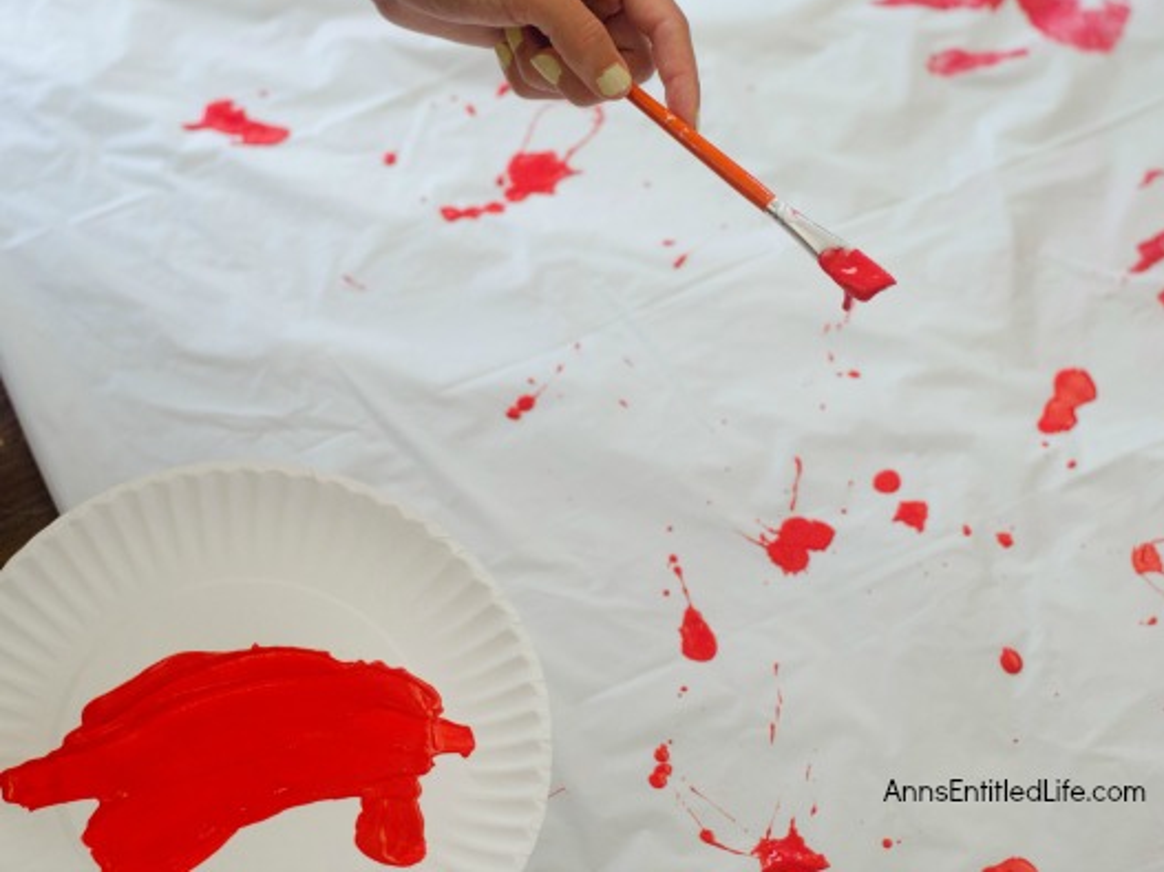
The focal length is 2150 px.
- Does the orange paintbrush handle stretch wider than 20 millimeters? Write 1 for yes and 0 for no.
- 0
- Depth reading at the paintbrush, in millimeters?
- around 796 millimeters
